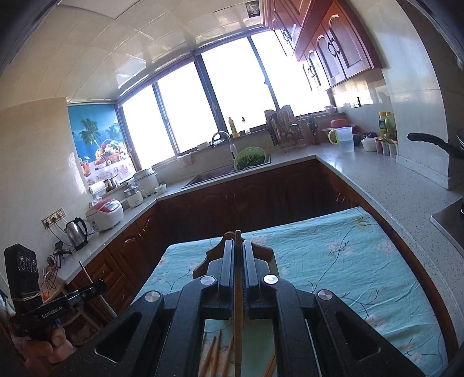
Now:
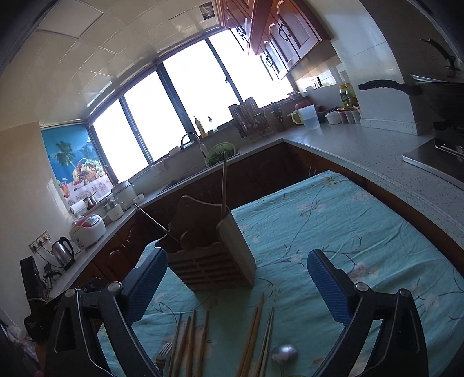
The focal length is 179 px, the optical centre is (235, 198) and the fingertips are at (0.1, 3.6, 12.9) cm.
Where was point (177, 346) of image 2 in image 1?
[201, 362]
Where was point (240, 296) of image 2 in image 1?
[265, 326]
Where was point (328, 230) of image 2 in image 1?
[352, 277]
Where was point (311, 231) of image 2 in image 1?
[336, 274]
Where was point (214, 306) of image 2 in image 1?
[240, 330]
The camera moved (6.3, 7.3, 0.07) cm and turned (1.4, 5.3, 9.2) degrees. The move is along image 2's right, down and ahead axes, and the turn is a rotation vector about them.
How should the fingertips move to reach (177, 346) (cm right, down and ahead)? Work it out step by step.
Same point in image 1: (201, 362)
Lens distortion: too large to triangulate
Depth ~ 21.0 cm
Right of the camera ~ -9.8 cm
Down from the camera ~ 24.9 cm
From the fingertips = (right, down, depth) - fingertips = (-9.8, 24.9, 21.0) - (0.1, 3.6, 12.9) = (-9.9, 21.3, 8.1) cm
Between the fingers? no
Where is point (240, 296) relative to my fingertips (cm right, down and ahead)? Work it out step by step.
Same point in image 1: (265, 326)
Lens distortion: too large to triangulate
Depth ~ 27.3 cm
Right of the camera ~ 0.9 cm
Down from the camera ~ 16.9 cm
From the fingertips = (right, down, depth) - fingertips = (0.9, 16.9, 27.3) - (0.1, 3.6, 12.9) = (0.8, 13.3, 14.4) cm
Between the fingers? no
